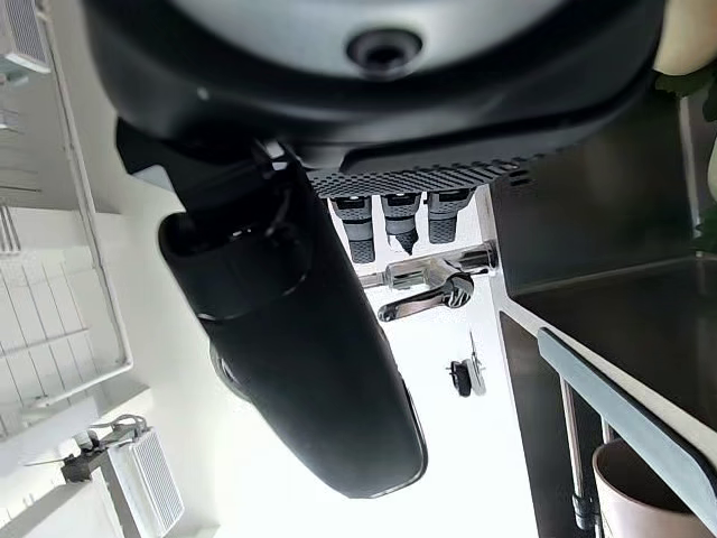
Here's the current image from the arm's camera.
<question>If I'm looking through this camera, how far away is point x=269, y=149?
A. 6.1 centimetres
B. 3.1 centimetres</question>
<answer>A.</answer>
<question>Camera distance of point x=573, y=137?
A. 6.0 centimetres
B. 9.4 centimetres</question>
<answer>A.</answer>
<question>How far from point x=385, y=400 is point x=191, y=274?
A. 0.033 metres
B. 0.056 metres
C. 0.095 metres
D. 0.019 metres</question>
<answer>B.</answer>
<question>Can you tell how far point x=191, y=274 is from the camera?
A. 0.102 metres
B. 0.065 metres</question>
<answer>B.</answer>
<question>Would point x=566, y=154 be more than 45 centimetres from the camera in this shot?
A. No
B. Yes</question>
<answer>A.</answer>
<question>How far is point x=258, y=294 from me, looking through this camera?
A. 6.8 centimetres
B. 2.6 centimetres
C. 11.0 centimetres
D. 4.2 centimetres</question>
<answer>A.</answer>
